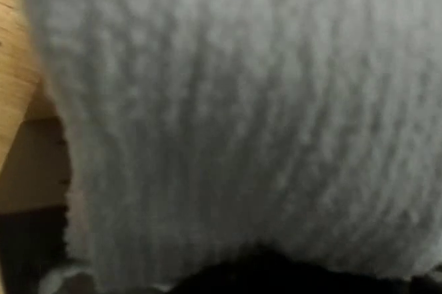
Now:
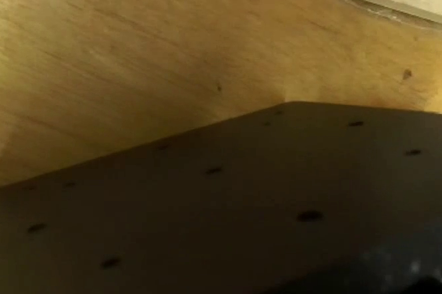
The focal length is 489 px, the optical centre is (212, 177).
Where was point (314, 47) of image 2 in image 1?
hidden
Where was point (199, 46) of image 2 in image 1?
hidden
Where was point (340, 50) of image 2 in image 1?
hidden
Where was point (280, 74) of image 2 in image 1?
hidden
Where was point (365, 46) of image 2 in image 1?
hidden
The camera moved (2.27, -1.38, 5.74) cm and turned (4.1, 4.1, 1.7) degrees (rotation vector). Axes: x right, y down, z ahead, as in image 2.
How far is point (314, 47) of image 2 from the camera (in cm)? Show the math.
Same point in image 1: hidden, so can't triangulate
Depth ≈ 21.8 cm
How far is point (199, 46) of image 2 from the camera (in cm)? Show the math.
Same point in image 1: hidden, so can't triangulate
Depth ≈ 19.8 cm
